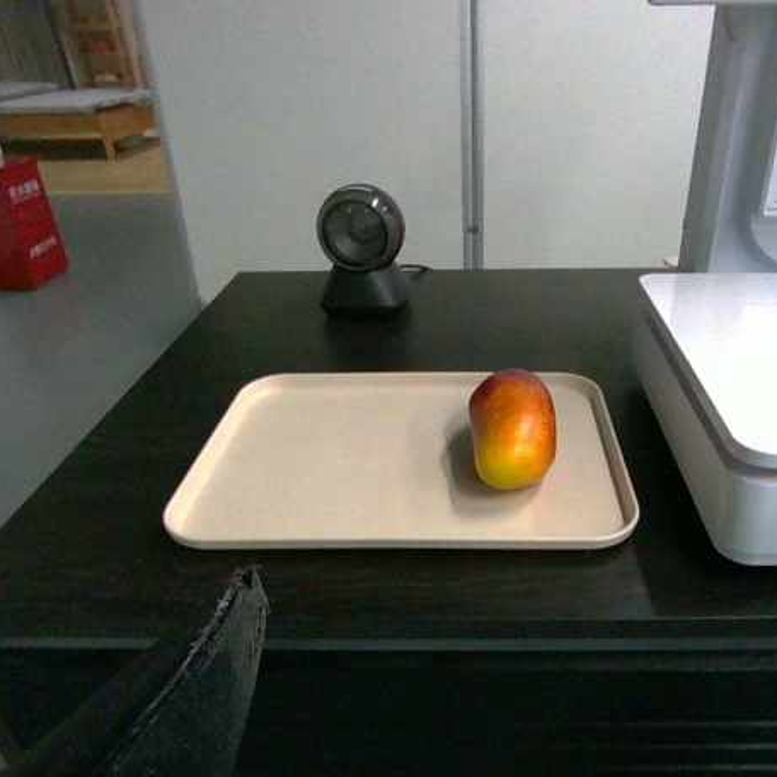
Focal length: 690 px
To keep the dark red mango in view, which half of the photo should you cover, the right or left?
left

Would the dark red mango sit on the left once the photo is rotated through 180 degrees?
yes

